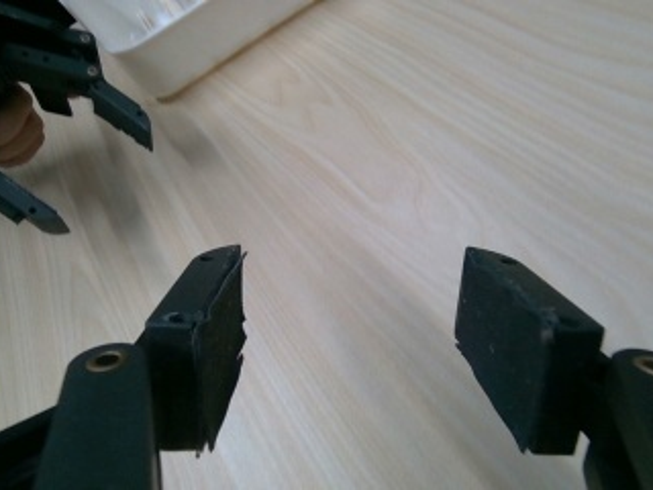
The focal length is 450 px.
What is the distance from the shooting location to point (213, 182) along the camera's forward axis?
27.1cm

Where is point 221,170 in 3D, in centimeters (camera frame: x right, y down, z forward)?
(-6.6, -4.7, 27.5)

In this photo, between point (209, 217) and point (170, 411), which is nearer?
point (170, 411)

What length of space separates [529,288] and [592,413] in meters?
0.022

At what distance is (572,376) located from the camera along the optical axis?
72 millimetres

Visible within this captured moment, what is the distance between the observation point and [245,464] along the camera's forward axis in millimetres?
174

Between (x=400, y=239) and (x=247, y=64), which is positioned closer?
(x=400, y=239)

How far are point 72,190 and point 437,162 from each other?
10.09 inches

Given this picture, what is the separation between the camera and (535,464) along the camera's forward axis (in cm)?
14.7

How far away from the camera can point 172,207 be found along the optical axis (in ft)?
0.888

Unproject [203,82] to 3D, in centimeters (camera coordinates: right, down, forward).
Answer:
(-9.5, -12.5, 33.7)

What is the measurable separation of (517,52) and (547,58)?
0.056 ft

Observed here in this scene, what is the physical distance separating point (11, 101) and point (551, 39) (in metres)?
0.319

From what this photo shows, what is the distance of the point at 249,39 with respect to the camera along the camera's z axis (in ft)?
1.092

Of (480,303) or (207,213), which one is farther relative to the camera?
(207,213)

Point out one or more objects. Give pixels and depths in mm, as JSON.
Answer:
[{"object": "tray", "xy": [182, 35], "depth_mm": 300}]

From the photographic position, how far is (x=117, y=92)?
238 millimetres

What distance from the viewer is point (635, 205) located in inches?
7.29
